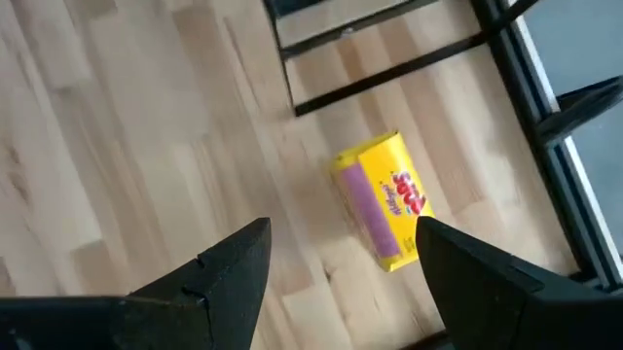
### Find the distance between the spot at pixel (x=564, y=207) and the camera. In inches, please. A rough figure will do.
12

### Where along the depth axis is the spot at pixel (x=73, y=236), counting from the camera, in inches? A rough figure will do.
11

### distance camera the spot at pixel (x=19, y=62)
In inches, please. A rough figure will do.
11

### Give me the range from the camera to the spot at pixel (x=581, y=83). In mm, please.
301

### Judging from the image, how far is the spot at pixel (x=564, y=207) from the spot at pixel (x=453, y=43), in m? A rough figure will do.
0.19

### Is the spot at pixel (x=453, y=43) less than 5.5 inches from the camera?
No.

